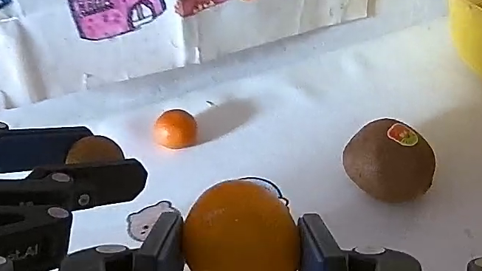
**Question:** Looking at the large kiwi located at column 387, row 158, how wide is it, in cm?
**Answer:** 6.4 cm

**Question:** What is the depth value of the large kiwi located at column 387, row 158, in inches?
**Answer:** 14.2 in

